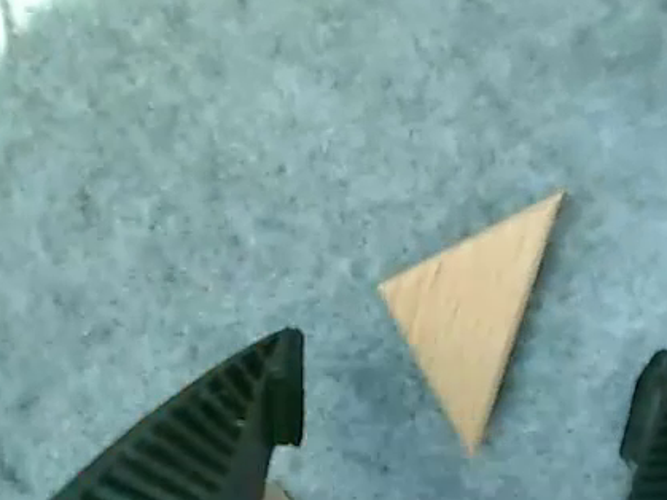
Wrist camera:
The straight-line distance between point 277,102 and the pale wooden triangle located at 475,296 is 5.1 cm.
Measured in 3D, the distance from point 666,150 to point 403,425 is 6.7 cm.
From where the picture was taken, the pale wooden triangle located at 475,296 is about 11.8 cm away.
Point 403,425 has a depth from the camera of 13.7 cm.
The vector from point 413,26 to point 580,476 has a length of 8.5 cm.
